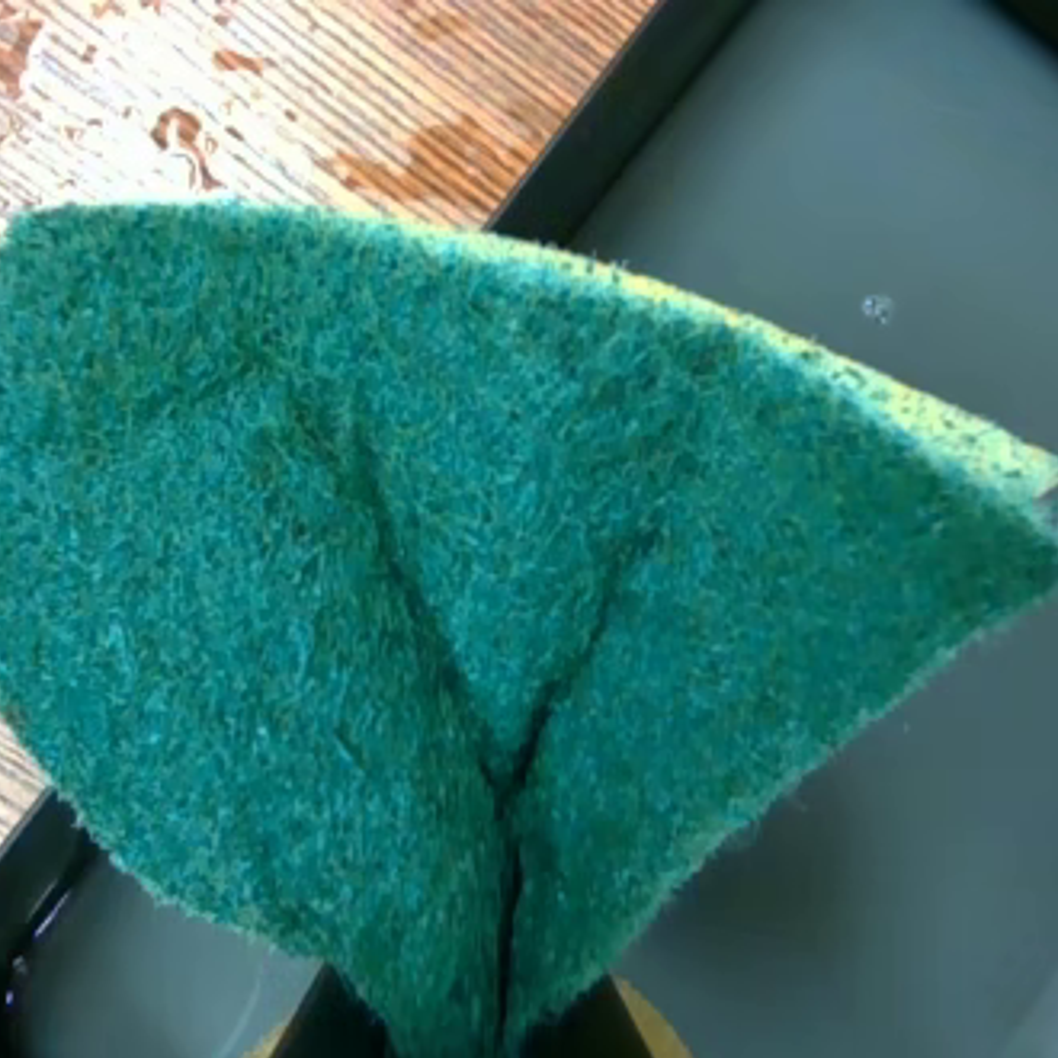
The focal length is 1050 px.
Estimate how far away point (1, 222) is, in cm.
18.7
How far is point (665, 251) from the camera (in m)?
0.189
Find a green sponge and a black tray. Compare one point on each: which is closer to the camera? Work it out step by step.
Green sponge: pixel (463, 549), depth: about 7.1 cm
Black tray: pixel (921, 960), depth: about 18.8 cm
Compare the depths: 7.1 < 18.8
Closer: green sponge
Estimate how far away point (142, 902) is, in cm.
18.0
